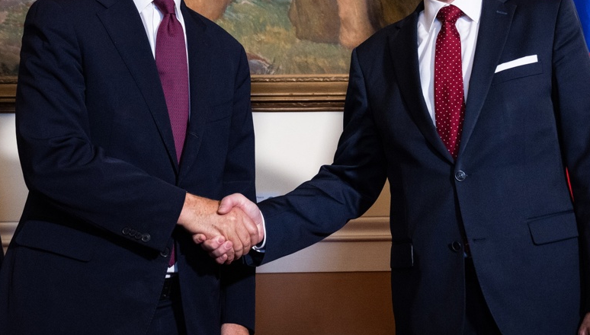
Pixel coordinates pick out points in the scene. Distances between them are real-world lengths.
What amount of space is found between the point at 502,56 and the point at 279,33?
3.65ft

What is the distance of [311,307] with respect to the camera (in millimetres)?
2819

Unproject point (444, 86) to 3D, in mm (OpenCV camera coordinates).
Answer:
(357, -197, 1877)

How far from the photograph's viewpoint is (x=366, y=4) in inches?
112

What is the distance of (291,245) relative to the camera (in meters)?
2.01

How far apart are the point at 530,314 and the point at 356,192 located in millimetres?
592

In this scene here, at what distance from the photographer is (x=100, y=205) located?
156 cm

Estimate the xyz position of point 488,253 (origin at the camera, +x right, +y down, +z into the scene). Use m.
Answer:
(0.42, 0.18, 1.73)

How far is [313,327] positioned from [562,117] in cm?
132

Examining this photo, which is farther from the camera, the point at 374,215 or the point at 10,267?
the point at 374,215

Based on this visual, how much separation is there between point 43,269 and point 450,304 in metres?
0.88

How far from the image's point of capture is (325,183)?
212cm

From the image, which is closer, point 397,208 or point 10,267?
point 10,267

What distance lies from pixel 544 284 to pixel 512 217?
15 cm

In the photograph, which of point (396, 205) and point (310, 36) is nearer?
point (396, 205)

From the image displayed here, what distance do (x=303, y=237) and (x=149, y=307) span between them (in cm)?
56

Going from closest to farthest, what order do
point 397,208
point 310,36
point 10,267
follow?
point 10,267 < point 397,208 < point 310,36

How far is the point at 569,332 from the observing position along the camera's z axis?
174cm

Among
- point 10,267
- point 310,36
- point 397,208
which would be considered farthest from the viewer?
point 310,36

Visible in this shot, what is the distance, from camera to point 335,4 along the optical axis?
112 inches

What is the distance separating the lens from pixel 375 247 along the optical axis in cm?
285

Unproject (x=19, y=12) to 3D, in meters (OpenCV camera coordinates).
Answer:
(-1.00, -0.56, 2.68)

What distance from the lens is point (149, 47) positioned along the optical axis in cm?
173
